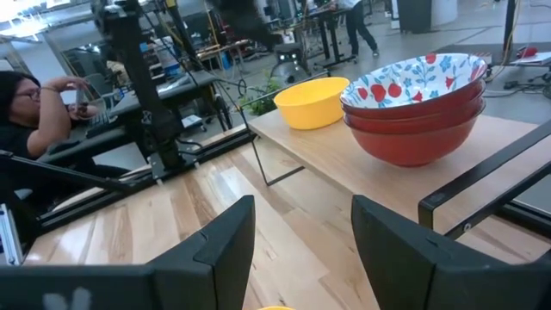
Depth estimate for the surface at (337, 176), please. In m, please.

Approximately 0.29 metres.

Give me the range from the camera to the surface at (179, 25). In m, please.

It's about 1.49 metres away.

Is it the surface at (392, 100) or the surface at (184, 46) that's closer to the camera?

The surface at (392, 100) is closer to the camera.

